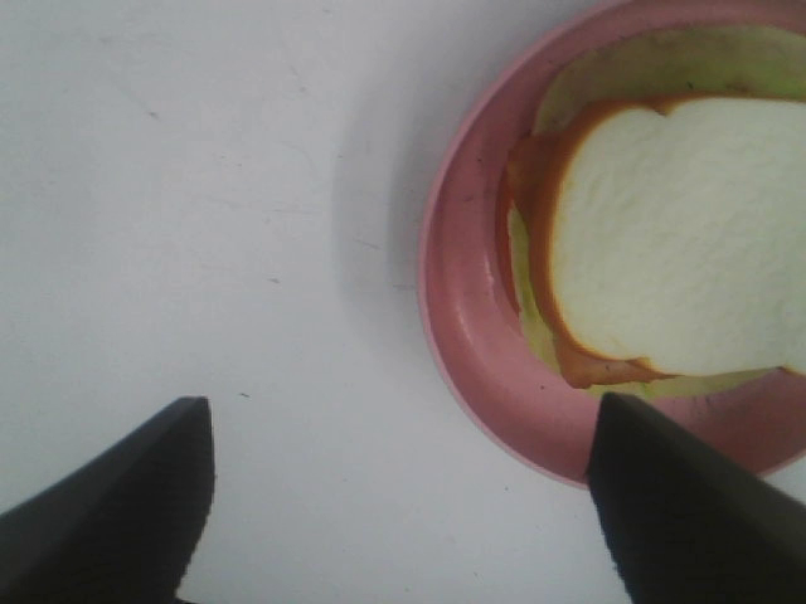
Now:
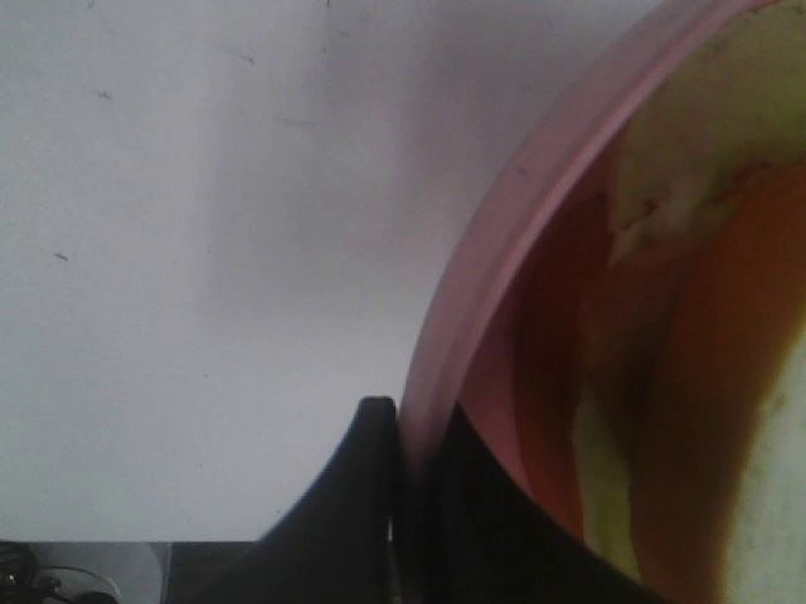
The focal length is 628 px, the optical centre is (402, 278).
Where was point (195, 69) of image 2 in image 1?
[348, 271]
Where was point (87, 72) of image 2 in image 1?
[277, 280]
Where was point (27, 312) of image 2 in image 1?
[234, 444]
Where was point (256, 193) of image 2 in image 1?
[391, 353]
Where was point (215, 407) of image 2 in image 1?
[364, 513]
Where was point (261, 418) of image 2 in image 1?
[398, 523]
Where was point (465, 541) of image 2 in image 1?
on the gripper
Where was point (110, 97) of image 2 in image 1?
[291, 295]
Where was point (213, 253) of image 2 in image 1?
[361, 398]
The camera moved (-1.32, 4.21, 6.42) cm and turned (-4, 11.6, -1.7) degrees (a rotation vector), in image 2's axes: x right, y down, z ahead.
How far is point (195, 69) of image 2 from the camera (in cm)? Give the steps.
Same point in image 1: (348, 271)
Lens distortion: small
Without the rotation = (348, 271) rotated by (4, -11.6, 1.7) degrees = (216, 222)
Disparity in y = 222 - 69 = 153 px
Pixels from centre = 222 - 278 = -56 px
Depth = (focal length * move down - pixels from centre * move ahead) / disparity = (628 * 4.21 - (-56) * 6.42) / 153 = (2643.88 - (-359.52)) / 153 = 3003.4 / 153 = 19.6 cm
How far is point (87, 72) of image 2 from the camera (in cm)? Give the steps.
Same point in image 1: (277, 280)
Lens distortion: small
Without the rotation = (277, 280) rotated by (4, -11.6, 1.7) degrees = (137, 229)
Disparity in y = 229 - 72 = 157 px
Pixels from centre = 229 - 278 = -49 px
Depth = (focal length * move down - pixels from centre * move ahead) / disparity = (628 * 4.21 - (-49) * 6.42) / 157 = (2643.88 - (-314.58)) / 157 = 2958.46 / 157 = 18.8 cm
